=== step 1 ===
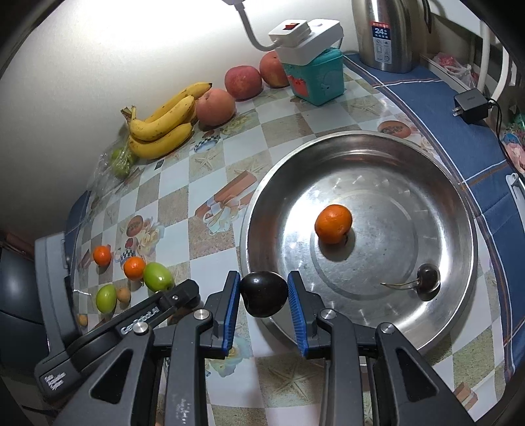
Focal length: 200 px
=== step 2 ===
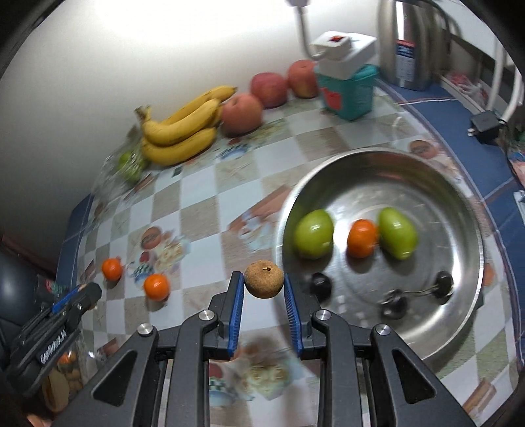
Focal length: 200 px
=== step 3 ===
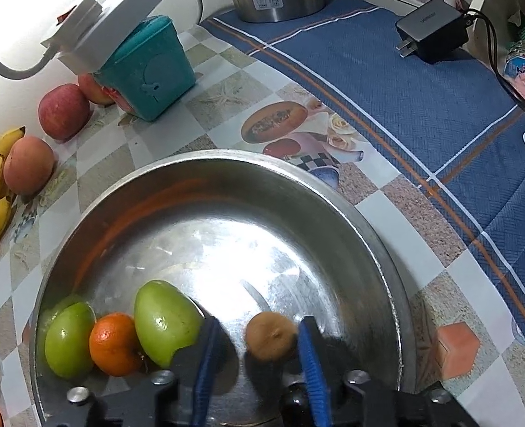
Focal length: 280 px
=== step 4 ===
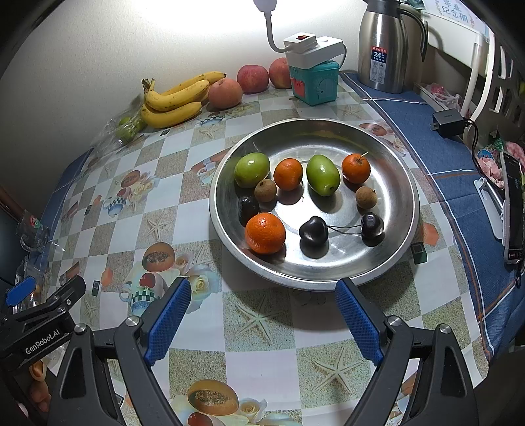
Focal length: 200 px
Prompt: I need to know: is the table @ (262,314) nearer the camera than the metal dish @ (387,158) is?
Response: yes

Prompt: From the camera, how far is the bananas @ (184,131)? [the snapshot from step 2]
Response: 30.7 centimetres

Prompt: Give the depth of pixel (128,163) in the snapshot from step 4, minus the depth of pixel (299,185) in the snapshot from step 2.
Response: 14.3 centimetres

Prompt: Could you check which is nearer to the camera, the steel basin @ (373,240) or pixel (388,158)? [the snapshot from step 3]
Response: the steel basin @ (373,240)

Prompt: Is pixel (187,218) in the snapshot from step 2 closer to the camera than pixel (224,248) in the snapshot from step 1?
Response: no

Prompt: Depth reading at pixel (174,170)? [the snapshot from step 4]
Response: 30.1 centimetres

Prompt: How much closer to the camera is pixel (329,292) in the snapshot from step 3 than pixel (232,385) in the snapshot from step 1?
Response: 2.4 centimetres

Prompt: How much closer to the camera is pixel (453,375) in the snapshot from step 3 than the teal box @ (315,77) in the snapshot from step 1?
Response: 11.5 centimetres

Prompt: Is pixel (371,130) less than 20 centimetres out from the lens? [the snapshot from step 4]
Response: no

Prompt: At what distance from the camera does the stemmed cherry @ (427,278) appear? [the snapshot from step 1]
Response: 12.8 centimetres

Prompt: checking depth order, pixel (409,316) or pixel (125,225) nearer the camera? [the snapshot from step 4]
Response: pixel (409,316)

